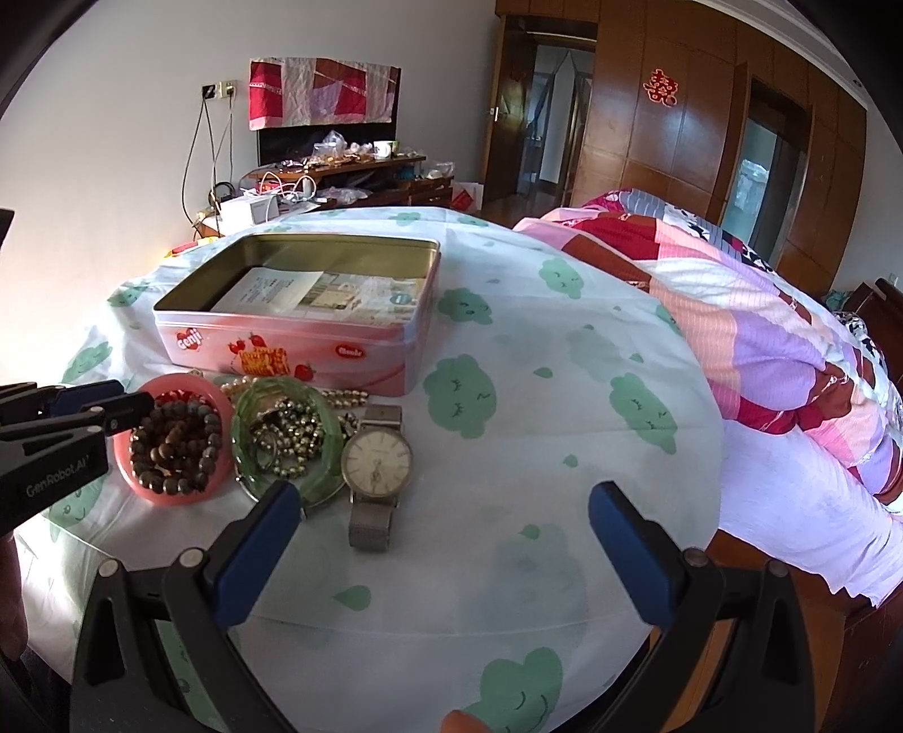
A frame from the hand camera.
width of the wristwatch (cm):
2.8
